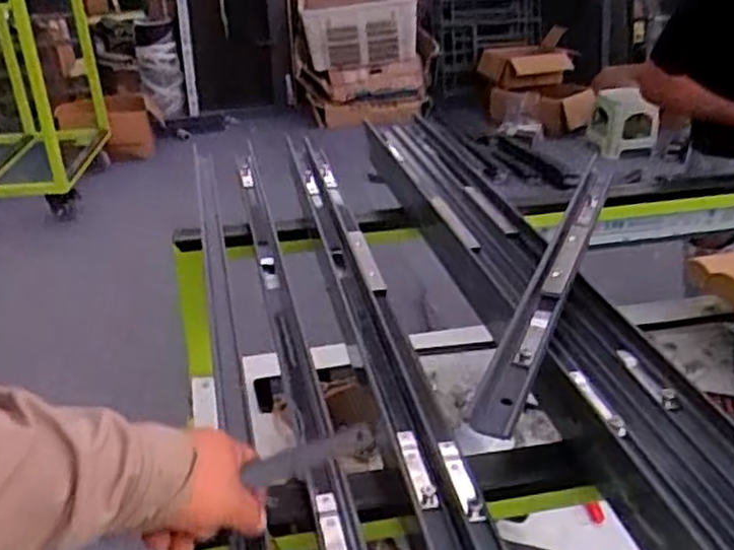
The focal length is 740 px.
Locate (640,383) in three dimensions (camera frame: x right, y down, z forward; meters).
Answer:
(0.242, 0.096, 0.673)

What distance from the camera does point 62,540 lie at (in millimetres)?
417

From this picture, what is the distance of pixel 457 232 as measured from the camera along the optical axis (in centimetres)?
94.1

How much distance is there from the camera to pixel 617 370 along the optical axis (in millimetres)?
691

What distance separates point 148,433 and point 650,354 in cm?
46.3

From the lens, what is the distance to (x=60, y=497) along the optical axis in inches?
15.77

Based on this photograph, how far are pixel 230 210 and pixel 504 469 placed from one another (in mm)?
719

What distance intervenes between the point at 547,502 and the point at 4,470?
45.5 centimetres

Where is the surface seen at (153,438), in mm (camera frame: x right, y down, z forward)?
(-135, 104, 466)

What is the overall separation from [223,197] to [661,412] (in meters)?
0.811

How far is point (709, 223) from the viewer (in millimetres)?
1278

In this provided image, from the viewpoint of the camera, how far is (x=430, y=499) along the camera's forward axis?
57.5 cm

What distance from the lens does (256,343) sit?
1.165 metres

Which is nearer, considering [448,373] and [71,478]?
[71,478]

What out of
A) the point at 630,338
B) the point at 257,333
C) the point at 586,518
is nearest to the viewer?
the point at 630,338

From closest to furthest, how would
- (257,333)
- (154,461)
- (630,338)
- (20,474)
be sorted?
(20,474) → (154,461) → (630,338) → (257,333)

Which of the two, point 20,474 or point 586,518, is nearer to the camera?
point 20,474

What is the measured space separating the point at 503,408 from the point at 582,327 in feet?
0.661

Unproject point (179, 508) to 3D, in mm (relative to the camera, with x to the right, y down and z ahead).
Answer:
(-118, 146, 461)

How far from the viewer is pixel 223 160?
4.152 feet

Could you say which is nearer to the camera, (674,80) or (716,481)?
(716,481)

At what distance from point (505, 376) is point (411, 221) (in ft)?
1.816

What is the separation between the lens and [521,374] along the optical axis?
1.984ft
